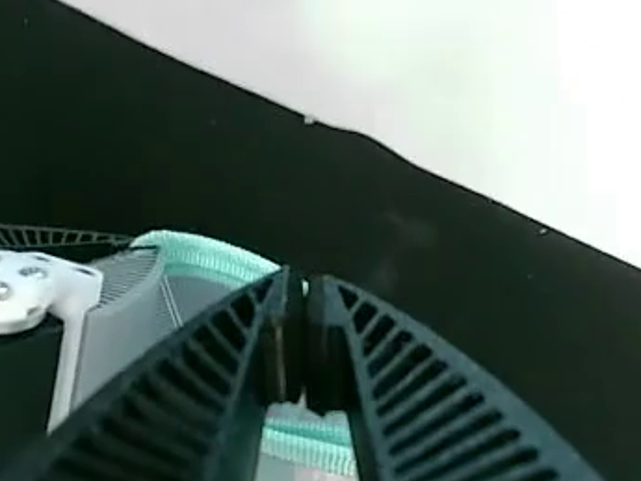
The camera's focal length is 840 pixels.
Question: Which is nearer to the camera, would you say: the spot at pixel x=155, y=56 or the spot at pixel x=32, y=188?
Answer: the spot at pixel x=32, y=188

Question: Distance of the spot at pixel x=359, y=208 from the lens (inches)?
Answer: 21.1 in

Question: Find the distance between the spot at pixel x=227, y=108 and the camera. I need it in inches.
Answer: 23.5 in

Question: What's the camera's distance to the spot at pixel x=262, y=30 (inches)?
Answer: 21.5 in

